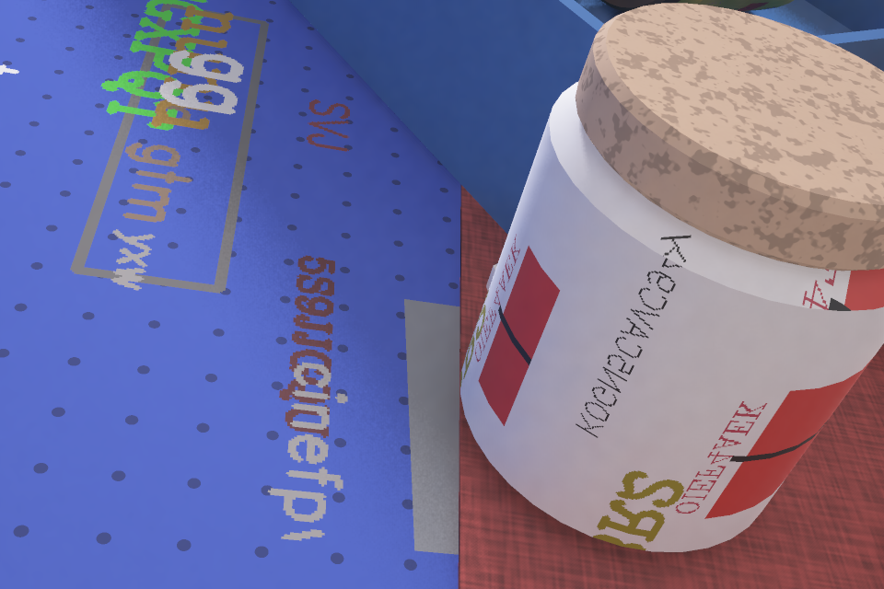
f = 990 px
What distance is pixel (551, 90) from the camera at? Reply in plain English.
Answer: I'd estimate 28.6 centimetres.
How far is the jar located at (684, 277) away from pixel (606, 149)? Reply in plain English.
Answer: They're about 2.8 centimetres apart.
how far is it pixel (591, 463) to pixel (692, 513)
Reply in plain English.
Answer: The distance is about 2.6 centimetres.
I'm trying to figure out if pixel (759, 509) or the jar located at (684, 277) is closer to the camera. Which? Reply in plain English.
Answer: The jar located at (684, 277) is closest.
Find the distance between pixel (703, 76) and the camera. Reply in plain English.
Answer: Looks like 19.4 centimetres.
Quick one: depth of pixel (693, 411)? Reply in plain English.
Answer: I'd estimate 19.7 centimetres.
